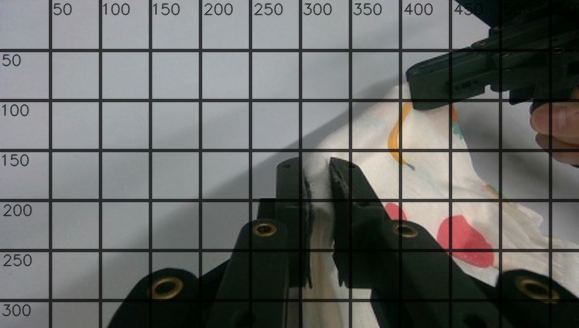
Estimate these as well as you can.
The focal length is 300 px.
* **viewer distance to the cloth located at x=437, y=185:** 0.169 meters
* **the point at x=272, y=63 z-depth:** 0.207 meters
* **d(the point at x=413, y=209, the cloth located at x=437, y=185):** 0.037 meters
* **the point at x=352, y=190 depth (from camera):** 0.083 meters
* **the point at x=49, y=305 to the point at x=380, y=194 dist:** 0.132 meters
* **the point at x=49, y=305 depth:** 0.098 meters
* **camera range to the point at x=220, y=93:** 0.176 meters
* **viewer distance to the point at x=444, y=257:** 0.062 meters
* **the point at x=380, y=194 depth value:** 0.137 meters
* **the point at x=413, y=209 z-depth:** 0.143 meters
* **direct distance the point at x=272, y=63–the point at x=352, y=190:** 0.149 meters
